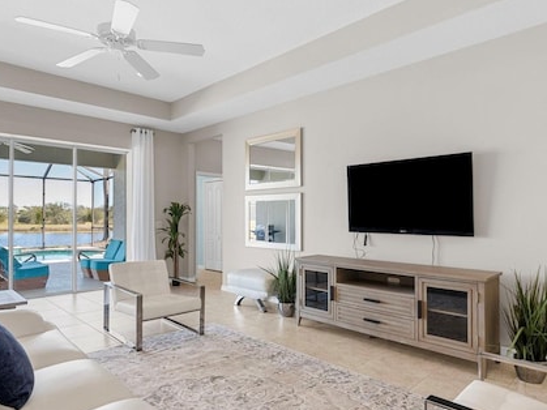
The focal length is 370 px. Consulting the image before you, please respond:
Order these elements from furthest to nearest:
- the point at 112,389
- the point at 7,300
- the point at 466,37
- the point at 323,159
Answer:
1. the point at 323,159
2. the point at 466,37
3. the point at 7,300
4. the point at 112,389

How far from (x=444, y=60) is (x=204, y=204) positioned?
5.97 metres

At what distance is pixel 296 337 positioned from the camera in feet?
12.5

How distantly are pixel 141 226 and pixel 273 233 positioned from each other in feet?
7.92

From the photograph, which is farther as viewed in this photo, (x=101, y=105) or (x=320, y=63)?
(x=101, y=105)

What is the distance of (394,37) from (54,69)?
4.00 metres

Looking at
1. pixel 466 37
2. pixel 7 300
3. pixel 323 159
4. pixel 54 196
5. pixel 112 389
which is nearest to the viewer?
pixel 112 389

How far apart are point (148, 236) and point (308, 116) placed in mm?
3384

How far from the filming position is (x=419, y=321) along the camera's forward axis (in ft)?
10.9

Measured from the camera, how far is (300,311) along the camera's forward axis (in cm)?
421

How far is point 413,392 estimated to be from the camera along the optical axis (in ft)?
8.70

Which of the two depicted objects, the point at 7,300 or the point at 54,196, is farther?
the point at 54,196

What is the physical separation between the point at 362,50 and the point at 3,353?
360 cm

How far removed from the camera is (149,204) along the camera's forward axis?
6.32 metres

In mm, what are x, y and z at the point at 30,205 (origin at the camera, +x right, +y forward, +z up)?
(-3684, 5372, -15)

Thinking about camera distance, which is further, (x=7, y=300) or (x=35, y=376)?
(x=7, y=300)

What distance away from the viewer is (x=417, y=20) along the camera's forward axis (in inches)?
131

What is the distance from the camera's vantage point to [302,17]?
3.60 metres

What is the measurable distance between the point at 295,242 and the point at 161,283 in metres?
1.89

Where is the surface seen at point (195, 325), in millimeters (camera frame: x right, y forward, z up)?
(-898, 4089, -1373)

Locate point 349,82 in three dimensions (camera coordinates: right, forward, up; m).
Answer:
(0.86, 4.53, 1.40)

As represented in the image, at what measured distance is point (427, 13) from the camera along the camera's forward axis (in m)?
3.26

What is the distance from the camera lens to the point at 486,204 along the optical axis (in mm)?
3532
